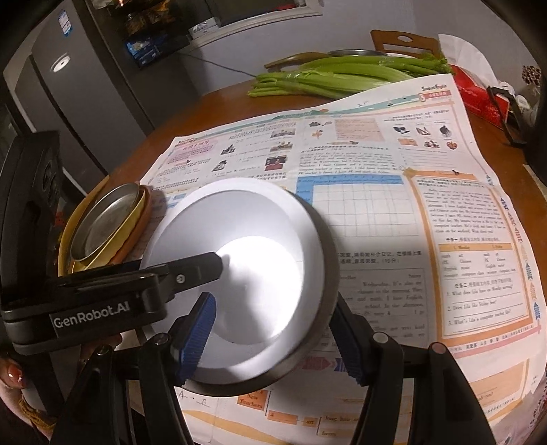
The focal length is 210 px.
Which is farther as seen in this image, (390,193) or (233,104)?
(233,104)

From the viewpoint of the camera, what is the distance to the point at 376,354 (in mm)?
61

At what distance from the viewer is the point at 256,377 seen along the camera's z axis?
7.1 centimetres

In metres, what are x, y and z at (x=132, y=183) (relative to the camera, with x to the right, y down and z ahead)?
(-0.204, -0.060, 0.257)

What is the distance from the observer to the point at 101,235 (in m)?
0.230

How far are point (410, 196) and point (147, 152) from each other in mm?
547

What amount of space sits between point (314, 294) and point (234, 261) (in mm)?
73

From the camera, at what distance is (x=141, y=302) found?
0.228ft

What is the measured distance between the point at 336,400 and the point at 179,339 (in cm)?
10.0

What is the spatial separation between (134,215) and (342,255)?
8.48 inches

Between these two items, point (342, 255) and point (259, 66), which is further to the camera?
point (259, 66)

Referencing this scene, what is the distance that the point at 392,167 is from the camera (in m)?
0.193

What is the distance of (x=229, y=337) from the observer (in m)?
0.119

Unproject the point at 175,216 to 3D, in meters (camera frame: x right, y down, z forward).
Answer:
(-0.060, -0.004, 0.121)

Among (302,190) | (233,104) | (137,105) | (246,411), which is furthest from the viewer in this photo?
(137,105)

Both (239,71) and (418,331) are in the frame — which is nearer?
(418,331)

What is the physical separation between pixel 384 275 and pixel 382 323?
3.4 centimetres

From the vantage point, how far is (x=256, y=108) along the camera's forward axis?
0.395m

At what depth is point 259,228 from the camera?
133 mm

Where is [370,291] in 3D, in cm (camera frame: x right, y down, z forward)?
(6.6, 4.6, 12.9)

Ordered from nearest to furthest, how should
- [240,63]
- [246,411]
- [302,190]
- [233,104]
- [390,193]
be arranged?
1. [246,411]
2. [390,193]
3. [302,190]
4. [233,104]
5. [240,63]

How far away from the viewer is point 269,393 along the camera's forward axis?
104 mm

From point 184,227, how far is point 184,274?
3.1cm
